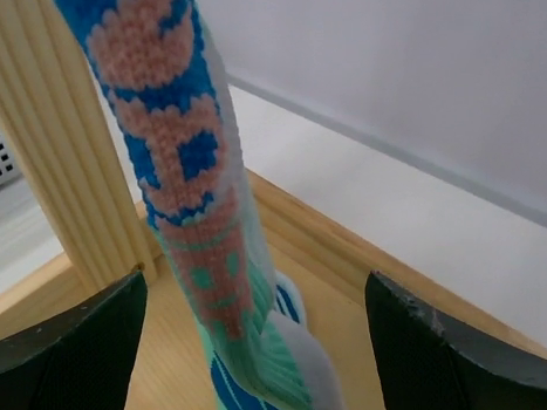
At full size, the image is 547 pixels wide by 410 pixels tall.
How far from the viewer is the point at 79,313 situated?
4.22 inches

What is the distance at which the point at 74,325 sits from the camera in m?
0.098

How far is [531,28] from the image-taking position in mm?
328

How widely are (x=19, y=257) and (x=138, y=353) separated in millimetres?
144

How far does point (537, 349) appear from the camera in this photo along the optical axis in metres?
0.242

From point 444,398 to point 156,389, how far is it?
23.0cm

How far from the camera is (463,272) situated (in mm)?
344

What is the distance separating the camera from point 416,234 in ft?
1.221

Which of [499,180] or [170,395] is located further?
[499,180]

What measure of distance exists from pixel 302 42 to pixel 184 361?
0.338m

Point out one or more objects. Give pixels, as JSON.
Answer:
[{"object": "sock", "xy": [203, 206]}]

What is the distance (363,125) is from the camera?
1.593 feet

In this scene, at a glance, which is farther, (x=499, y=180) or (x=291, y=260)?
(x=499, y=180)

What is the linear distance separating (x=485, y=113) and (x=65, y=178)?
32.7 centimetres

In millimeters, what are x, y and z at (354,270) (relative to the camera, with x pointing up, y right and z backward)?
(-43, 53, -303)

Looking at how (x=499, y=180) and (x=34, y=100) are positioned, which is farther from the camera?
(x=499, y=180)

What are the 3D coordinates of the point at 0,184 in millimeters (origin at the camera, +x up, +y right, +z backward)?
(19, -255, -422)

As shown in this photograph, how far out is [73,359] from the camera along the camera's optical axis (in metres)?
0.090
